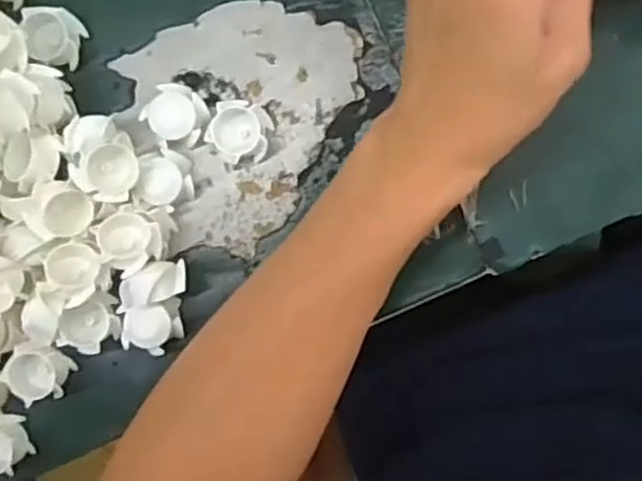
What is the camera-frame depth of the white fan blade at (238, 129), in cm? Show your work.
Edge pixels: (205, 132), (271, 132)
True span across the line of sight ≈ 3.4 cm
Span in the image = 271 − 205 = 66 px
Focal length ≈ 720 px
Distance = focal length × true span ÷ span in the image = 720 × 3.4 ÷ 66 = 37.1 cm
